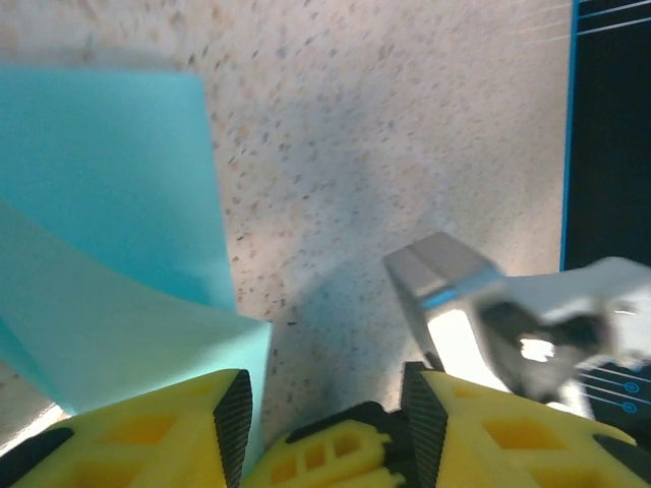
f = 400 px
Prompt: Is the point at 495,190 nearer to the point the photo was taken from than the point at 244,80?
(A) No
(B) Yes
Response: (A)

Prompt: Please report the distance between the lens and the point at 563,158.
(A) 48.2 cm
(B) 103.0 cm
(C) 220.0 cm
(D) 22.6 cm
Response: (A)

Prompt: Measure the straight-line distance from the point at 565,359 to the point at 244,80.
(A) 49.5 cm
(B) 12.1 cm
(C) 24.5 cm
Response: (B)

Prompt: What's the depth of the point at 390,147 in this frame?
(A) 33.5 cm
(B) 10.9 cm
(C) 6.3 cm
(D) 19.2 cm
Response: (D)

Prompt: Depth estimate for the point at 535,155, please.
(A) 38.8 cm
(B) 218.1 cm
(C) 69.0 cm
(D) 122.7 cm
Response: (A)

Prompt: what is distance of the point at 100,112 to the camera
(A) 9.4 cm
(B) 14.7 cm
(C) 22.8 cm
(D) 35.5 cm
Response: (A)

